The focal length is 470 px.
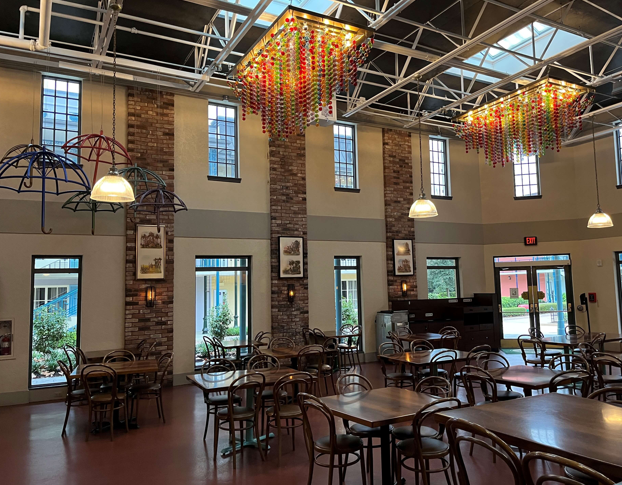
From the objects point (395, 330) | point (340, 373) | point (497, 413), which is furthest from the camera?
point (395, 330)

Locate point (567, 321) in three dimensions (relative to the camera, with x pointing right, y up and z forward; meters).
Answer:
(6.78, -2.09, 12.60)

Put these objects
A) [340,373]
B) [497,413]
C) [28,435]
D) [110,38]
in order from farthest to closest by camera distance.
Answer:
[340,373] > [110,38] > [28,435] > [497,413]

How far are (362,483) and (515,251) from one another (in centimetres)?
1015

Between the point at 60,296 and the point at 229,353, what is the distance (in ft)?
11.1

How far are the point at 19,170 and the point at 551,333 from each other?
1273cm

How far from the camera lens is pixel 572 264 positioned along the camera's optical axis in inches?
494

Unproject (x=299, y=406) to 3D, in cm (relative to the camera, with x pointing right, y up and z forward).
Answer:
(-13, -178, 516)

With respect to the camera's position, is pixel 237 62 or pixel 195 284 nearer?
pixel 237 62

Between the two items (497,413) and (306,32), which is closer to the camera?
(497,413)

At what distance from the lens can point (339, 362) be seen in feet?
28.0

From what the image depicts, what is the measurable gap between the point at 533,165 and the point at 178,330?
10.2 m

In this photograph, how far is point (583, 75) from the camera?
9.48 metres

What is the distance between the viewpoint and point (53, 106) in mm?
8571

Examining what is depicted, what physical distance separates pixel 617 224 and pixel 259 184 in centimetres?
892

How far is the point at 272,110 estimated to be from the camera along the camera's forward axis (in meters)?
6.05

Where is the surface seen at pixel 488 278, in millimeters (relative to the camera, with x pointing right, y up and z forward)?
(4890, -992, 13068)

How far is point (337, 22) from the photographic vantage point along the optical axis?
5067mm

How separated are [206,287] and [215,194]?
1917 mm

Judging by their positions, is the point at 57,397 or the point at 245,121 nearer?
the point at 57,397

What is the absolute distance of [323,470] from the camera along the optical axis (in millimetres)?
4676

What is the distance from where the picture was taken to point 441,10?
300 inches

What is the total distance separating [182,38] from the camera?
334 inches
